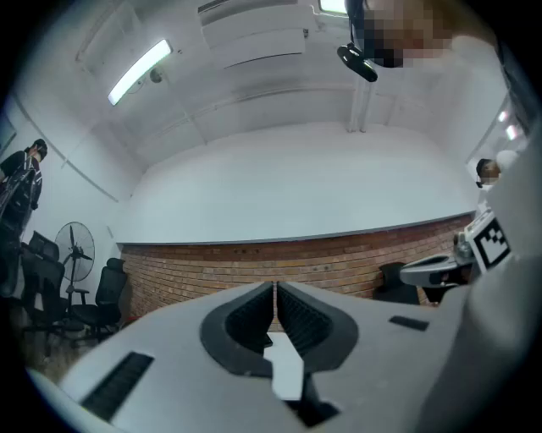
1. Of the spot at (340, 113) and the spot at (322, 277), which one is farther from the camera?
The spot at (340, 113).
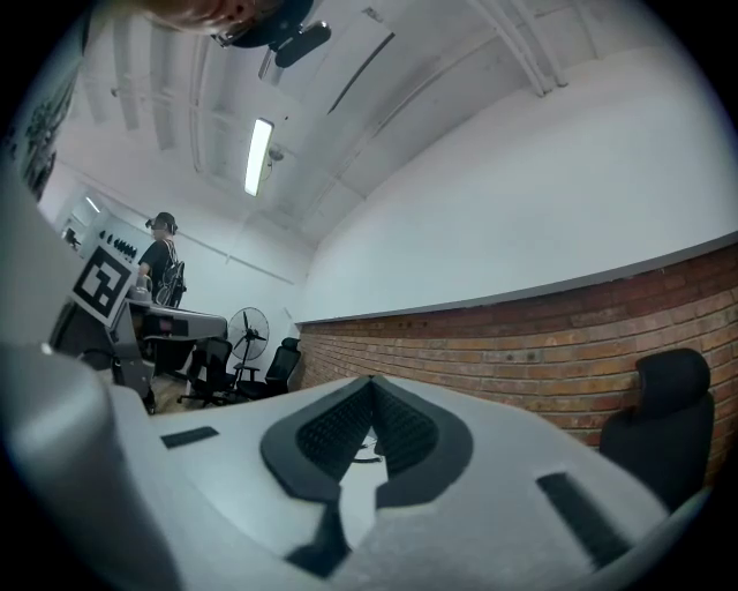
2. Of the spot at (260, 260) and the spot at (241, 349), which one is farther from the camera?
The spot at (260, 260).
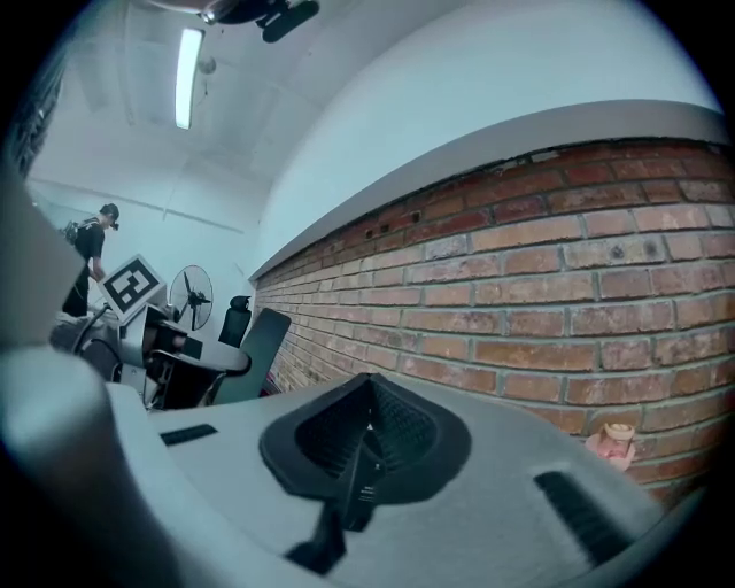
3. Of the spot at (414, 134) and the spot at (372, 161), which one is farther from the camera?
The spot at (372, 161).
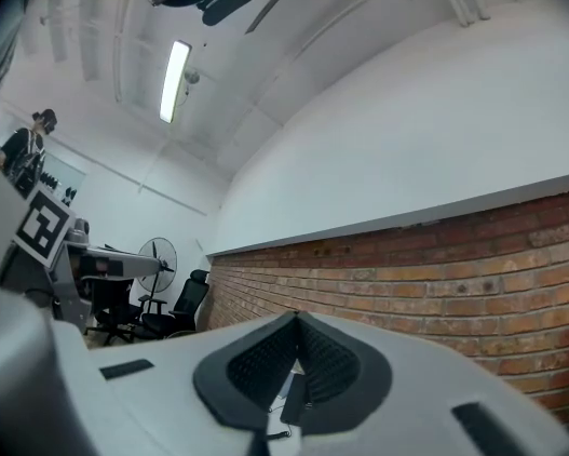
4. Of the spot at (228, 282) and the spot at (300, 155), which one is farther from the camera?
The spot at (228, 282).
